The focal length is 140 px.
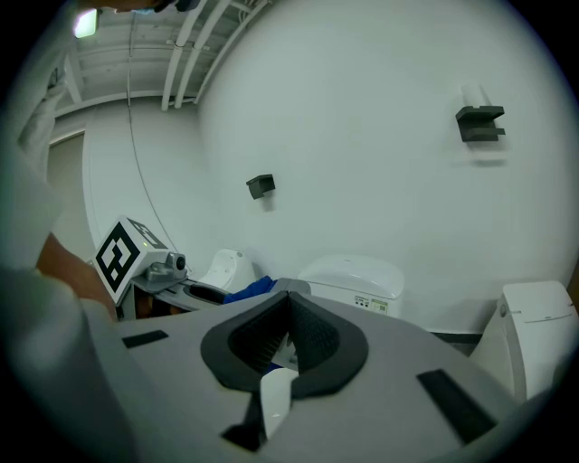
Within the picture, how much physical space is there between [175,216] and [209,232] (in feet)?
1.407

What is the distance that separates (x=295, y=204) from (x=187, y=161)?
1495mm

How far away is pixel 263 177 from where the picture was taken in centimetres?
78.0

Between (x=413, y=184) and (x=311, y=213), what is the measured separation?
48.3cm

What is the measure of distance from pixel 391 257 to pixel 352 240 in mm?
194

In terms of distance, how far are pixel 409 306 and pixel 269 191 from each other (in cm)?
104.3

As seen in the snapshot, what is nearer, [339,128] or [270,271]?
[339,128]

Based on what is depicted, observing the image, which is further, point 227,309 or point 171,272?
point 171,272

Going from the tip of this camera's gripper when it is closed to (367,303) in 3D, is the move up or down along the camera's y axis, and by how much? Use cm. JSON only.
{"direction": "down", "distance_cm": 17.1}

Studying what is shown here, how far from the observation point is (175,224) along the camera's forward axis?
1.240 meters

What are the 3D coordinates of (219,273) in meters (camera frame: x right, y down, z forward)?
(-0.598, 0.363, 1.053)

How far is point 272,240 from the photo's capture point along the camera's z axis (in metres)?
1.025

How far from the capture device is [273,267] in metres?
1.143

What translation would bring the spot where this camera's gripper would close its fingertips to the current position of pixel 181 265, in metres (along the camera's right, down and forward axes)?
(-0.136, -0.007, 0.043)

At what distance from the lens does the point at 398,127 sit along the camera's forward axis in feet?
1.110

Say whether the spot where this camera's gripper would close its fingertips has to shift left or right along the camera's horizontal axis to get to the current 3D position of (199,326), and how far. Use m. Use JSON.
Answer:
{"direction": "left", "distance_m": 0.040}

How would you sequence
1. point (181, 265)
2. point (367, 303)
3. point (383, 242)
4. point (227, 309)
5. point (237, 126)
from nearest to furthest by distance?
point (227, 309) < point (181, 265) < point (367, 303) < point (383, 242) < point (237, 126)

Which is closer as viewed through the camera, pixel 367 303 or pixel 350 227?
pixel 367 303

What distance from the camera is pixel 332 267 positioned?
461mm

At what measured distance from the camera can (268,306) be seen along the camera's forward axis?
8.4 centimetres

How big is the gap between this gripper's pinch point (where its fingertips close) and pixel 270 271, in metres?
1.144

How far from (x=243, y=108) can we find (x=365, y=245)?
1174mm

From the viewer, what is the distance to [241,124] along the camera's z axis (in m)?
0.826

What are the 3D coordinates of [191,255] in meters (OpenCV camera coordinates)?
(-1.138, 0.286, 1.363)

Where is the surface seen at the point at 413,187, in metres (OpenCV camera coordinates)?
(0.447, -0.156, 0.382)

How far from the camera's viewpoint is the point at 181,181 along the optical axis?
4.145 feet

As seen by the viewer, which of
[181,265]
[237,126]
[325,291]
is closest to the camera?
[181,265]
